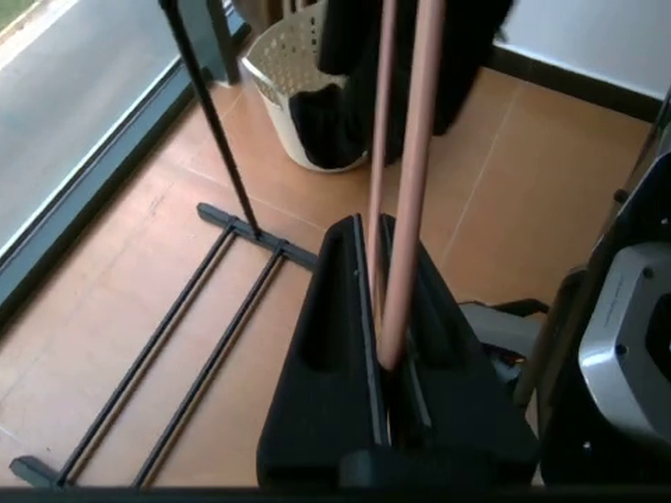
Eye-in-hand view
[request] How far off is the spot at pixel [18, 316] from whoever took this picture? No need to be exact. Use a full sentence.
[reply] The image puts the spot at pixel [18, 316] at a depth of 1.2 metres.
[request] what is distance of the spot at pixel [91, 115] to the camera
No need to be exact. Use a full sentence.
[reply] In camera coordinates, the spot at pixel [91, 115] has a depth of 1.3 metres.
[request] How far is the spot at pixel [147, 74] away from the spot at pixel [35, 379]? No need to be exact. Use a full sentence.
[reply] The vector from the spot at pixel [147, 74] to the spot at pixel [35, 379] has a length of 0.9 metres.
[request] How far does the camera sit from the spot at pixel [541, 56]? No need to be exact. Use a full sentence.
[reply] Relative to the camera, the spot at pixel [541, 56] sits at a depth of 1.5 metres.
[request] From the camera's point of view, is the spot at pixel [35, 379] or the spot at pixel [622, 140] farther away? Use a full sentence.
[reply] From the camera's viewpoint, the farther of the spot at pixel [622, 140] and the spot at pixel [35, 379] is the spot at pixel [622, 140].
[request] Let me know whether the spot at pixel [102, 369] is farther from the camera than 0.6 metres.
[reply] Yes.
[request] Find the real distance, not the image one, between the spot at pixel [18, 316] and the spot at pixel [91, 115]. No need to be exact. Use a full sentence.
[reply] The actual distance between the spot at pixel [18, 316] and the spot at pixel [91, 115] is close to 0.6 metres.
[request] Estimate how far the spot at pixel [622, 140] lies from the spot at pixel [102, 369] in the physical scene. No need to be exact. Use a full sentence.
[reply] The spot at pixel [102, 369] and the spot at pixel [622, 140] sit about 1.6 metres from each other.
